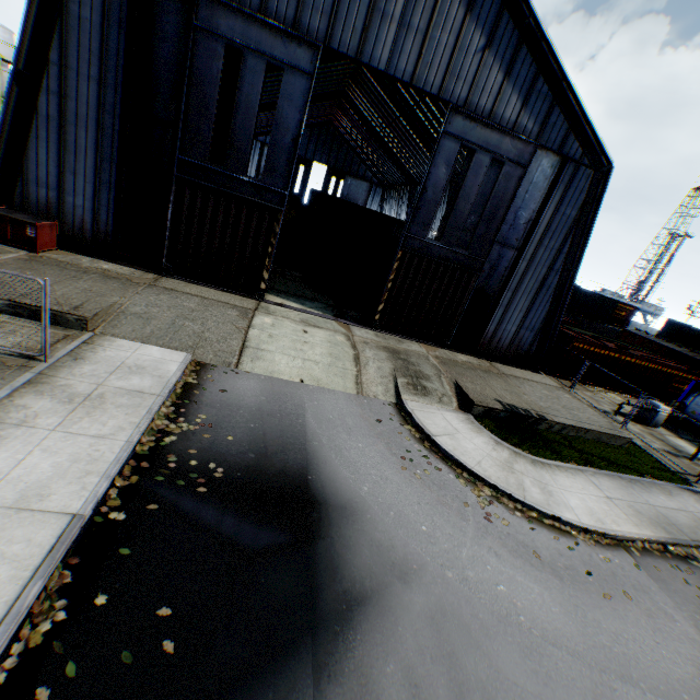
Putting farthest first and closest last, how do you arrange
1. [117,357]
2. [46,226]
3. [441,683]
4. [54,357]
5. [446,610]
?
1. [46,226]
2. [117,357]
3. [54,357]
4. [446,610]
5. [441,683]

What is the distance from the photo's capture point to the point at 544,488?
10719 millimetres

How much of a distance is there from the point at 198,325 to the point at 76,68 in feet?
34.7

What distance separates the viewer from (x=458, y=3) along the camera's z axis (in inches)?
538

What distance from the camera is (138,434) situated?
300 inches

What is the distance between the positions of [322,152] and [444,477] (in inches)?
2304

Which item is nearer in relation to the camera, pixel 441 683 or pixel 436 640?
pixel 441 683

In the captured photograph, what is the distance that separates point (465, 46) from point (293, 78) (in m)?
7.13

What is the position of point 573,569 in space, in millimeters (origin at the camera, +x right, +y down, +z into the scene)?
(5302, 5199, 8297)

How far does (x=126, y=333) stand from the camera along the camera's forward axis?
11.2 m

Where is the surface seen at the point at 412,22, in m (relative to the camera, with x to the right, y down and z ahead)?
(2.47, -12.84, 13.72)

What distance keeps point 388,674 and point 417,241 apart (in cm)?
1577

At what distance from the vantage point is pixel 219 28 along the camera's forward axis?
12898 mm

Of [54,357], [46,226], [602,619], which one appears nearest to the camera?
[602,619]

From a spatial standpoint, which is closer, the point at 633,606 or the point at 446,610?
the point at 446,610

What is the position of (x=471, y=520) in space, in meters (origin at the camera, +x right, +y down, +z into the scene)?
(3.05, 4.25, 8.74)

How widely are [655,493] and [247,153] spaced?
20480 millimetres

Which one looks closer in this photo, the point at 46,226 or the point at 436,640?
the point at 436,640

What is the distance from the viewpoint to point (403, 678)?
520 cm

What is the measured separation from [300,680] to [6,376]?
873 cm

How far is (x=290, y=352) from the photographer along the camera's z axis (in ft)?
43.8

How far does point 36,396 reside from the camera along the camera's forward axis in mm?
7695

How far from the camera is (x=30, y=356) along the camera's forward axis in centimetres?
885
